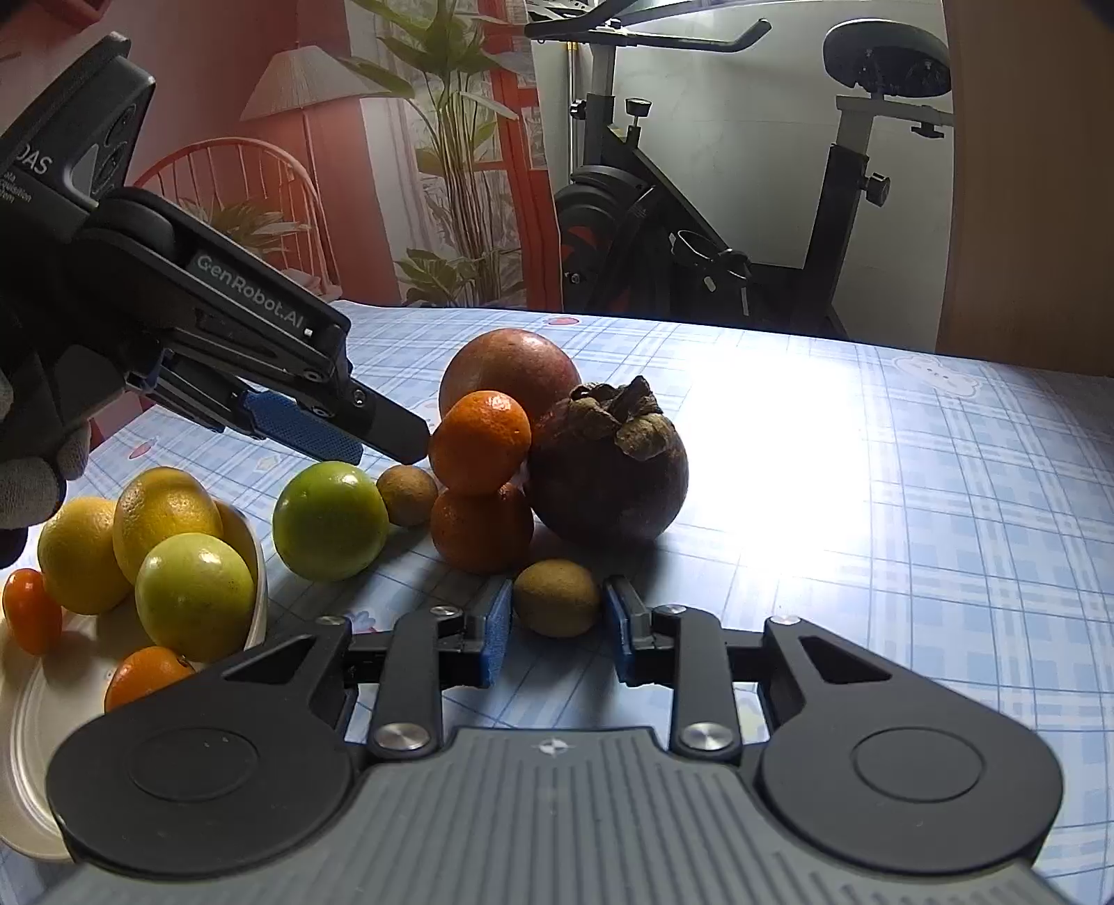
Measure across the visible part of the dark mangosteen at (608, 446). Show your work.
Actual size ~ 5.2 cm
Edges: (606, 541), (610, 386)
Size in pixels = sqrt((610 - 606)**2 + (541 - 386)**2) = 155 px
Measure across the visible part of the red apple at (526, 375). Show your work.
Actual size ~ 6.2 cm
Edges: (444, 371), (580, 379)
Size in pixels = sqrt((580 - 444)**2 + (379 - 371)**2) = 136 px
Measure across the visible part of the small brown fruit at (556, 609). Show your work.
Actual size ~ 2.5 cm
Edges: (556, 559), (556, 638)
Size in pixels = 638 - 559 = 79 px
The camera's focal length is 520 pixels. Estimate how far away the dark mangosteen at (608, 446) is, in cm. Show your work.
Distance from the camera = focal length * actual size / size in pixels = 520 * 5.2 / 155 = 17.4 cm
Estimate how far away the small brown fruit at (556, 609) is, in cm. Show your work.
Distance from the camera = focal length * actual size / size in pixels = 520 * 2.5 / 79 = 16.5 cm
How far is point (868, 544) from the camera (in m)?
0.17
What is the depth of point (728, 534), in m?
0.19
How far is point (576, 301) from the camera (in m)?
1.22
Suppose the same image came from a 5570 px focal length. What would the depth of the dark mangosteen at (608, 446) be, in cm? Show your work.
Distance from the camera = focal length * actual size / size in pixels = 5570 * 5.2 / 155 = 186.9 cm
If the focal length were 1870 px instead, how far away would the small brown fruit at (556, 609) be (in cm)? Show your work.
Distance from the camera = focal length * actual size / size in pixels = 1870 * 2.5 / 79 = 59.2 cm
